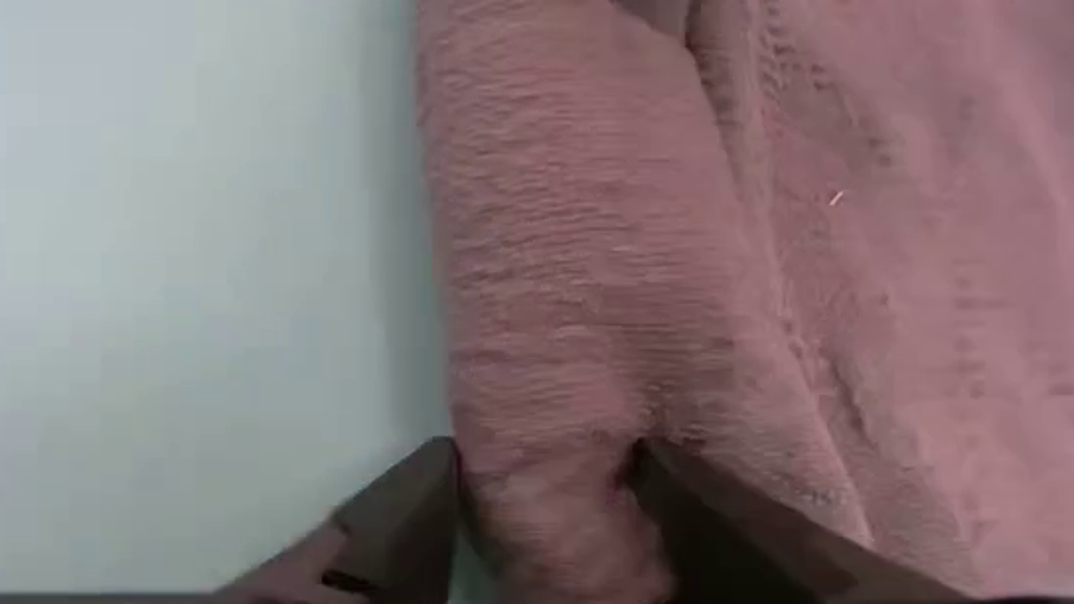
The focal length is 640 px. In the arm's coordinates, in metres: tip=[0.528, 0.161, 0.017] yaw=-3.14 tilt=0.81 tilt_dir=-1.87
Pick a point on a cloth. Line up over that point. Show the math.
Cloth: pixel (770, 204)
Going straight down, the gripper lands at: (542, 465)
Gap right in the image: about 0.054 m
Gap up in the image: about 0.062 m
Image right, in the arm's axes = (cos(yaw), sin(yaw)) = (cos(-3.14), sin(-3.14)) = (-1.000, -0.002)
Image up, in the arm's axes = (-sin(yaw), cos(yaw)) = (0.002, -1.000)
Move = gap right * image right + gap up * image up = 0.054 * (-1.000, -0.002) + 0.062 * (0.002, -1.000) = (-0.054, -0.062) m
Goal = tip + move = (0.528, 0.161) + (-0.054, -0.062) = (0.474, 0.099) m
Length of the move = sqrt((-0.054)^2 + (-0.062)^2) = 0.082 m
Lined up to begin with (within 0.02 m)? 0.082 >= 0.02, so no
